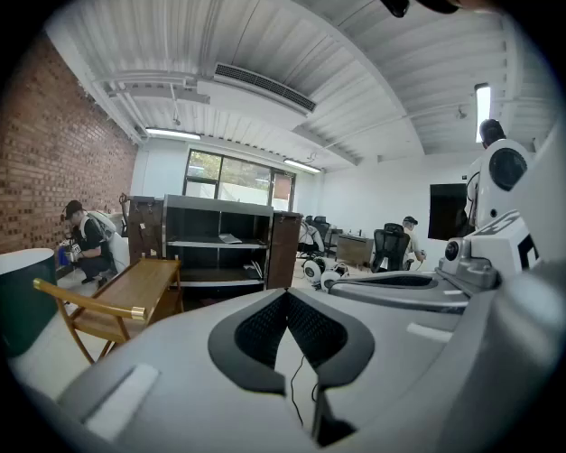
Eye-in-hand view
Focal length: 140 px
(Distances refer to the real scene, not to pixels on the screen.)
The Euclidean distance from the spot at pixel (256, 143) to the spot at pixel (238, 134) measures 0.58 m.
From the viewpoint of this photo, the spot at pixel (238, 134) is 2.89 m away.
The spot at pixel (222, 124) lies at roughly 2.45 m from the camera.
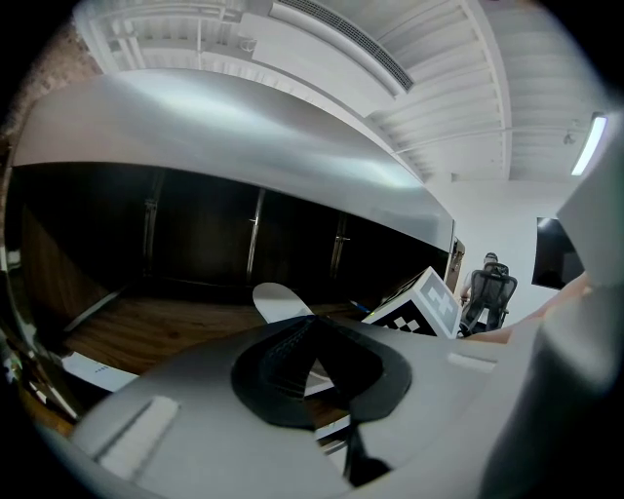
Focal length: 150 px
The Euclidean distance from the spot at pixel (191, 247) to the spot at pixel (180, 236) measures 0.05 m.
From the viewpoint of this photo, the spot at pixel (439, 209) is 0.19 m away.
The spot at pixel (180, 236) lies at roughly 0.38 m from the camera.
